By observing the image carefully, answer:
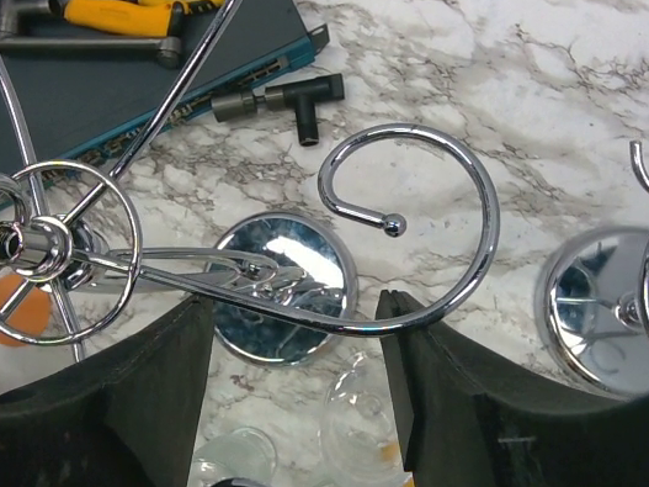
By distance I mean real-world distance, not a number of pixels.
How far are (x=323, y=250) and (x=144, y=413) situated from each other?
358 millimetres

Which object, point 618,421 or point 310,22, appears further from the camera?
point 310,22

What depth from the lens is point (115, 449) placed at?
3.04 inches

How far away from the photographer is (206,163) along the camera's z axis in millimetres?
484

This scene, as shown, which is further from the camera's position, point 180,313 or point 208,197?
point 208,197

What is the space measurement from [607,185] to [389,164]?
198 millimetres

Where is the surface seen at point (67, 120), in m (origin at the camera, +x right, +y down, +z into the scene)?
(-0.250, -0.120, 0.461)

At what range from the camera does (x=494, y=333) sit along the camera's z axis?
0.433 metres

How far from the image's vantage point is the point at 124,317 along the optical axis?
47.5cm

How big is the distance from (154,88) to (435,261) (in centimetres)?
31.1

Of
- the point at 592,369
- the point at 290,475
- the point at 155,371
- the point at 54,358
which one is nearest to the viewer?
the point at 155,371

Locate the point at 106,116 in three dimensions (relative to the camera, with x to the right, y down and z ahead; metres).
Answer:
(-0.209, -0.122, 0.456)

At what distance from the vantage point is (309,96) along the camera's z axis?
0.459 m

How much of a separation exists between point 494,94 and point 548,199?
11.2 cm

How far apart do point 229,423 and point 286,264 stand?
0.158 meters

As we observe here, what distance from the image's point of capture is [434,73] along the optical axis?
469 mm

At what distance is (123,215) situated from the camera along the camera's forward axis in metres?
0.488

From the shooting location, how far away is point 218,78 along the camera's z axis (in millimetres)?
447

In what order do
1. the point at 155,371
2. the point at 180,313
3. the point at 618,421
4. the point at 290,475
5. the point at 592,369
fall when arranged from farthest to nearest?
the point at 290,475 > the point at 592,369 > the point at 180,313 > the point at 155,371 > the point at 618,421

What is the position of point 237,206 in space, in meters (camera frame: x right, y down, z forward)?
(-0.086, -0.036, 0.475)

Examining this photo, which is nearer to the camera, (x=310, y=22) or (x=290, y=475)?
(x=290, y=475)

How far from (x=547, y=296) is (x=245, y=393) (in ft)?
0.934

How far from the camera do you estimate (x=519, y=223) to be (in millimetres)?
442
